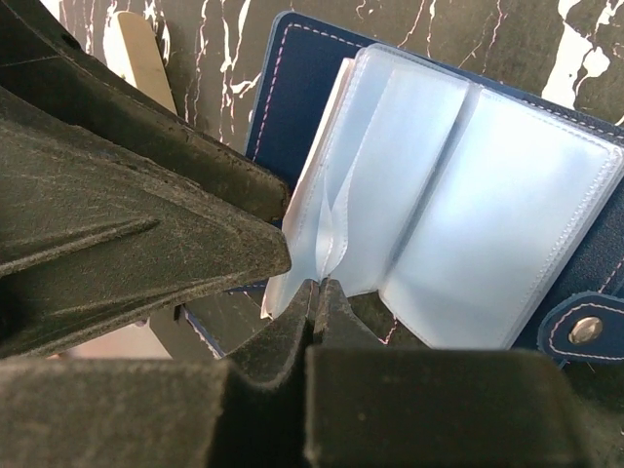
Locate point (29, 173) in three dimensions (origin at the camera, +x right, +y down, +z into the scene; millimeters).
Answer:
(-60, -13, 95)

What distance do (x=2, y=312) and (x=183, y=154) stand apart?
6.3 centimetres

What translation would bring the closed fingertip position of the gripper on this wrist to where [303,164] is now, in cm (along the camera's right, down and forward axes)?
(-0.6, -4.3, -0.1)

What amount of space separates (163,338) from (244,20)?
0.962 feet

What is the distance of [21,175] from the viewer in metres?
0.10

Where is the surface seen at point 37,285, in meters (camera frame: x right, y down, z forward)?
(-0.068, 0.013, 0.109)

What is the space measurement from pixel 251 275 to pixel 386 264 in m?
0.06

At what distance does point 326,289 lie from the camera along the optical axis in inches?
5.10

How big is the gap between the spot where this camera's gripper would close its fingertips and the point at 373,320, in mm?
74

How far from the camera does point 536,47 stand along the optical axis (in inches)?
5.59

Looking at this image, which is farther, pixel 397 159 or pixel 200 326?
pixel 200 326

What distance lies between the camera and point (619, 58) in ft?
0.41

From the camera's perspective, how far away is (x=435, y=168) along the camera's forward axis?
14.1 cm

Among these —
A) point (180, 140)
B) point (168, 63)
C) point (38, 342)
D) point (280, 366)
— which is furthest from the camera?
point (168, 63)

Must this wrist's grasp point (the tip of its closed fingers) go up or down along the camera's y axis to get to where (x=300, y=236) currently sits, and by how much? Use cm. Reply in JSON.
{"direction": "up", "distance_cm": 1.8}

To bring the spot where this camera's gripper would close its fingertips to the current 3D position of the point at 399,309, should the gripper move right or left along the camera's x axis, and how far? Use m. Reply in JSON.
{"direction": "right", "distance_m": 0.031}

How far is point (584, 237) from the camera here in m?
0.12

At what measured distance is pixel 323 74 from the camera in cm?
13.7

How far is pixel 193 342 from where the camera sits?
36.5cm

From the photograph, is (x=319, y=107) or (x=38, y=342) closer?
(x=38, y=342)

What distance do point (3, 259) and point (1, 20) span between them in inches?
2.53

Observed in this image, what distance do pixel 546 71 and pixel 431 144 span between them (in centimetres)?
5.0

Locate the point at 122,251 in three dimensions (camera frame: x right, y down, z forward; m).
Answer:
(-0.046, 0.004, 0.107)

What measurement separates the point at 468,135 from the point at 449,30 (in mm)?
60

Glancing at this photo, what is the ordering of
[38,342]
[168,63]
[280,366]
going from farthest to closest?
[168,63]
[38,342]
[280,366]

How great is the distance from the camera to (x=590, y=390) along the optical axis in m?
0.14

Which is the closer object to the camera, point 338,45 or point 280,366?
point 280,366
